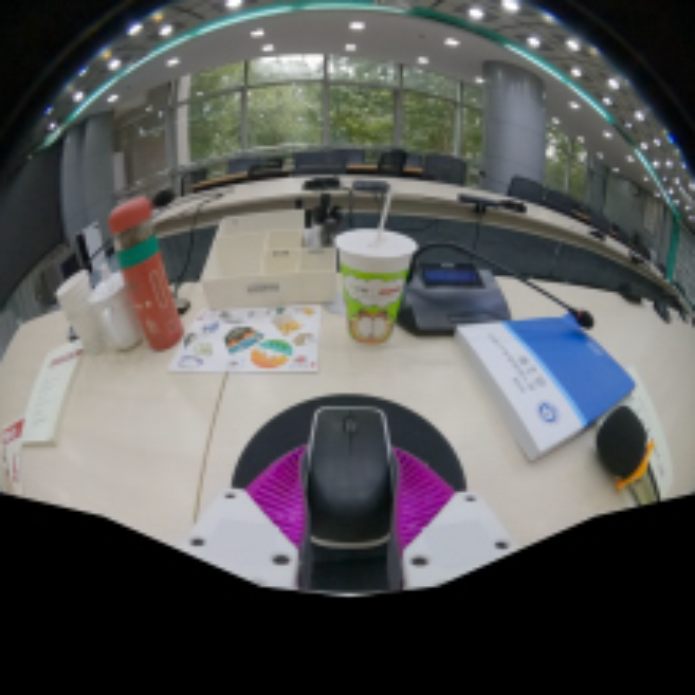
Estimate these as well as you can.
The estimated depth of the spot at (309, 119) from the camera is 336.4 cm.
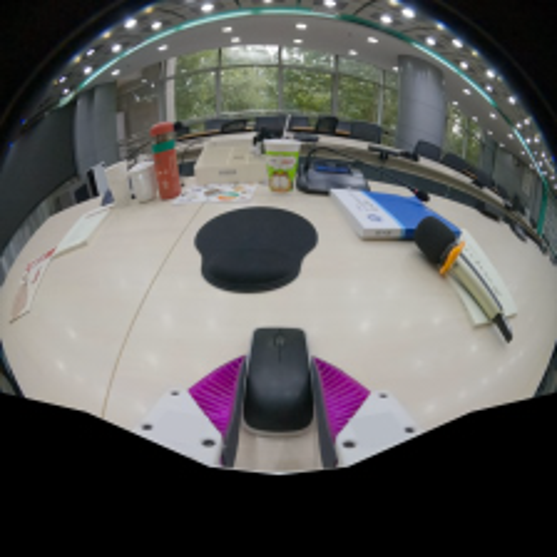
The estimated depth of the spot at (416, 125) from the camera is 241.2 cm.
